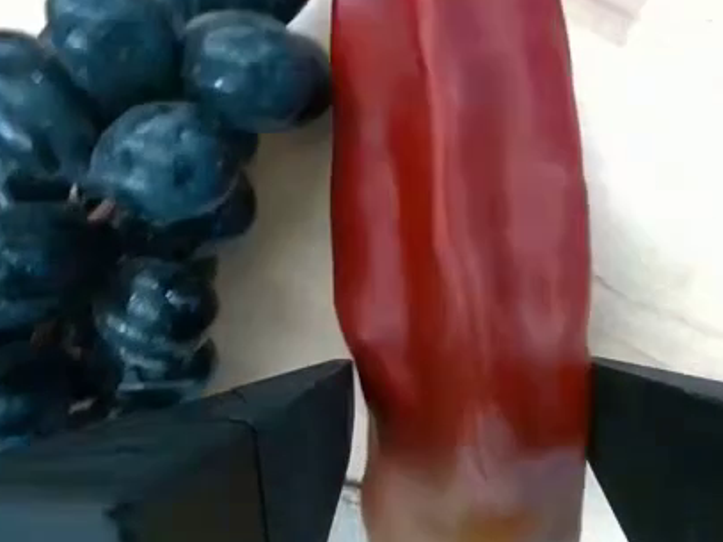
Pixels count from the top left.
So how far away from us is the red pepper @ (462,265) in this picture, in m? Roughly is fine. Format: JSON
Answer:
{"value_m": 0.09}
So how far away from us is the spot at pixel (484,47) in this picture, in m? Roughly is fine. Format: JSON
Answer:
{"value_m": 0.09}
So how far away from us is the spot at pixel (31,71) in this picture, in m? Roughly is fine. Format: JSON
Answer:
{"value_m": 0.10}
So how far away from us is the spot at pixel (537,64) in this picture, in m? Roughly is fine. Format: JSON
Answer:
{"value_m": 0.09}
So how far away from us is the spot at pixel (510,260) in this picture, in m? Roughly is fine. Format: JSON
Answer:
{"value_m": 0.09}
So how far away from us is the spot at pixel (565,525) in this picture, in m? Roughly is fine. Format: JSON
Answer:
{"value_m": 0.10}
